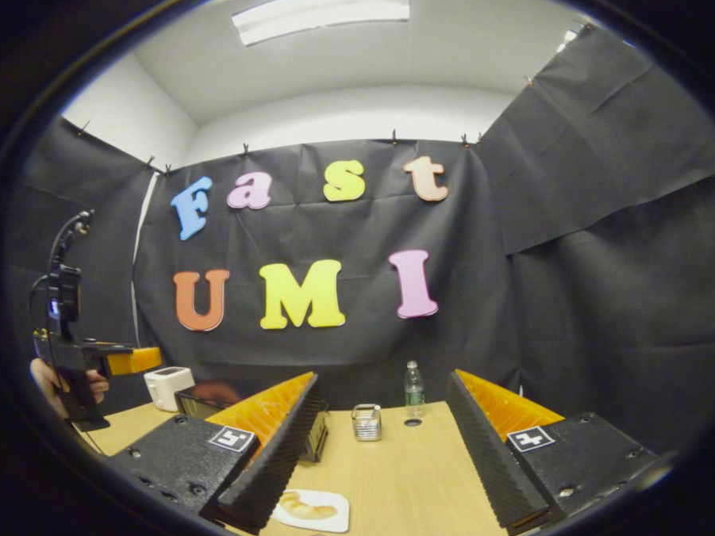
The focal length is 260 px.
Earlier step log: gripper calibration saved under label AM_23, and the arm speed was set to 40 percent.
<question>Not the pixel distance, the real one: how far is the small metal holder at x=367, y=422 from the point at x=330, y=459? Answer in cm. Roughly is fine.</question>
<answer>17</answer>
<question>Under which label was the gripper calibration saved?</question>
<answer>AM_23</answer>
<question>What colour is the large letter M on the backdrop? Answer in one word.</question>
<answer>Yellow</answer>
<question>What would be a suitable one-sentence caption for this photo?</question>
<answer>A two-jawed gripper reaches over a wooden table in front of a dark curtain decorated with large colourful letters.</answer>
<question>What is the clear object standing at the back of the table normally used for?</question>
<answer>Holding drinks</answer>
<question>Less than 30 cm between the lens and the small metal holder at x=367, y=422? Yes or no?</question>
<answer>no</answer>
